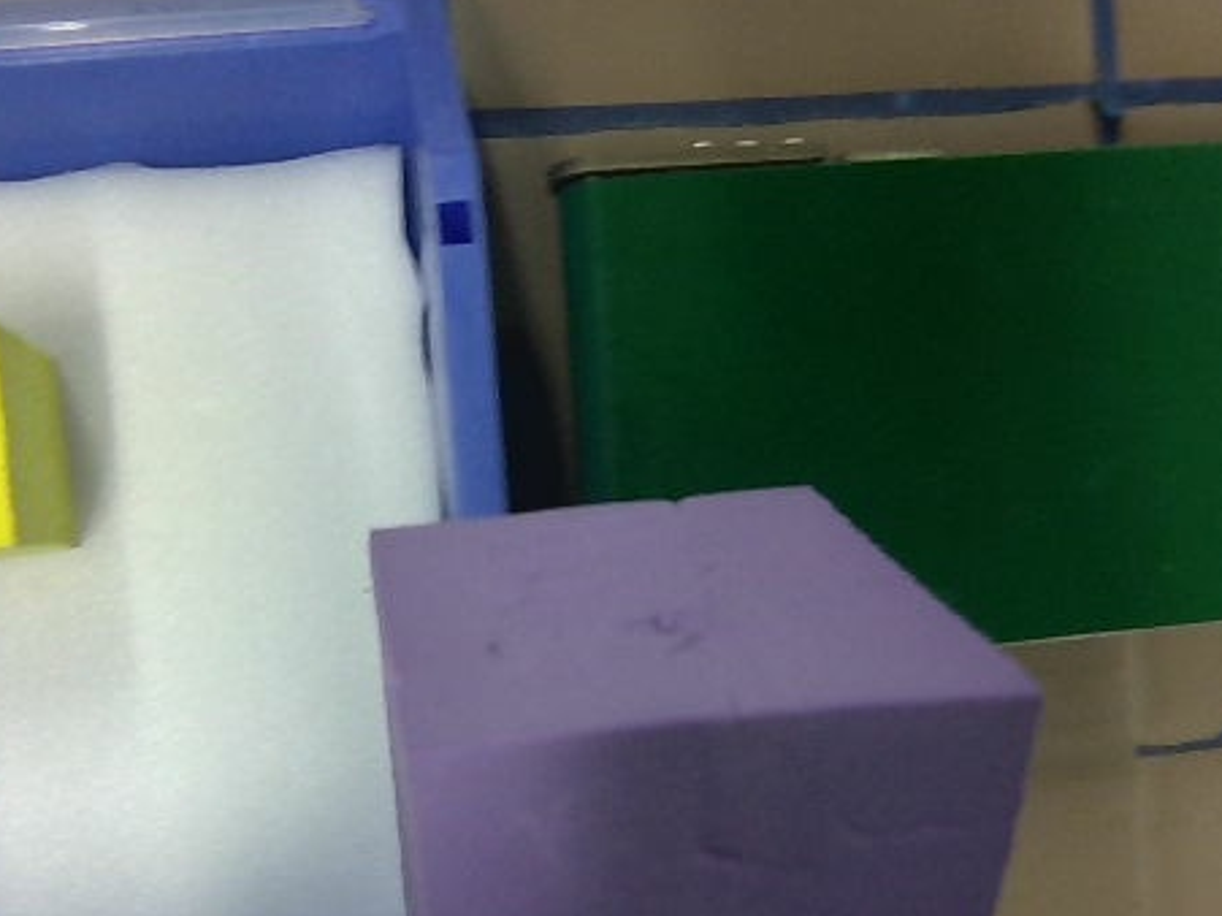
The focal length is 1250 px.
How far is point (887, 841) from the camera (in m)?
0.117
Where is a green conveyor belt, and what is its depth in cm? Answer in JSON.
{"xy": [1114, 386], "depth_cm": 38.2}
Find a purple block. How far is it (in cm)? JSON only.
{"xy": [711, 765], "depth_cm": 11.0}
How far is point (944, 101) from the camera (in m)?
0.455
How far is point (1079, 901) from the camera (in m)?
0.457
